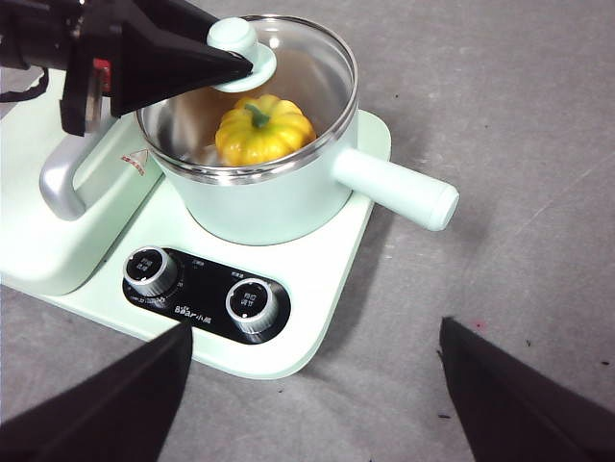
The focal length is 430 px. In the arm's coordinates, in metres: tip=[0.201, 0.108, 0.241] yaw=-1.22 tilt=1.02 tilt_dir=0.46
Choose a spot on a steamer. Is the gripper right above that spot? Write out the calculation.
Steamer: at (280, 206)
Spot straight below the gripper: below the picture
Error right in the picture: about -0.045 m
Error up in the picture: about 0.141 m
Picture right, in the arm's axes = (cos(yaw), sin(yaw)) = (cos(-1.22), sin(-1.22)) = (0.344, -0.939)
Picture up, in the arm's axes = (-sin(yaw), cos(yaw)) = (0.939, 0.344)
Move = error right * picture right + error up * picture up = -0.045 * (0.344, -0.939) + 0.141 * (0.939, 0.344) = (0.117, 0.091) m
Target = tip + move = (0.201, 0.108) + (0.117, 0.091) = (0.318, 0.199) m
Distance to move = sqrt(0.117^2 + 0.091^2) = 0.148 m
Lined up (within 0.02 m)? 0.148 >= 0.02, so no
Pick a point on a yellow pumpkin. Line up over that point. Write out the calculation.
Yellow pumpkin: at (264, 130)
Spot straight below the gripper: below the picture
Error right in the picture: about -0.059 m
Error up in the picture: about 0.213 m
Picture right, in the arm's axes = (cos(yaw), sin(yaw)) = (cos(-1.22), sin(-1.22)) = (0.344, -0.939)
Picture up, in the arm's axes = (-sin(yaw), cos(yaw)) = (0.939, 0.344)
Move = error right * picture right + error up * picture up = -0.059 * (0.344, -0.939) + 0.213 * (0.939, 0.344) = (0.180, 0.129) m
Target = tip + move = (0.201, 0.108) + (0.180, 0.129) = (0.381, 0.237) m
Distance to move = sqrt(0.180^2 + 0.129^2) = 0.221 m
Lined up already (within 0.02 m)? 0.221 >= 0.02, so no
